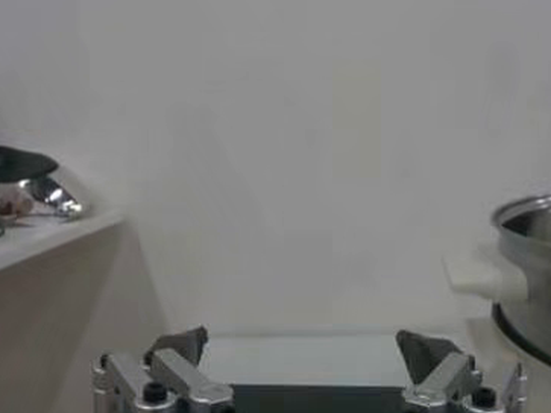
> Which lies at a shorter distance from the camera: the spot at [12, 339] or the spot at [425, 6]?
the spot at [425, 6]
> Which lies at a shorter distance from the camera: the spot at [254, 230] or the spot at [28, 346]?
the spot at [254, 230]
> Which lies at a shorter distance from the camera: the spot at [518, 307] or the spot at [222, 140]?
the spot at [518, 307]
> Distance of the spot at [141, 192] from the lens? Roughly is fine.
77 centimetres
